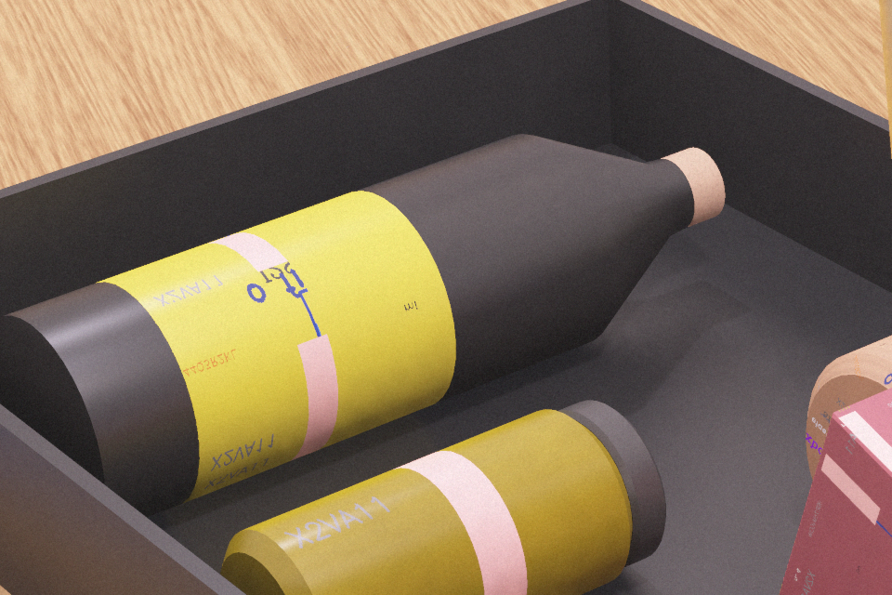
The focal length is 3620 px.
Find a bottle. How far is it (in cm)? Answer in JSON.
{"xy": [343, 313], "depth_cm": 134.1}
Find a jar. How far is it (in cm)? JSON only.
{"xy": [474, 518], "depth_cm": 123.2}
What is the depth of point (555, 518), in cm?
124.6
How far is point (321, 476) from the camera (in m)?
1.37
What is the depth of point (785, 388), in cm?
141.7
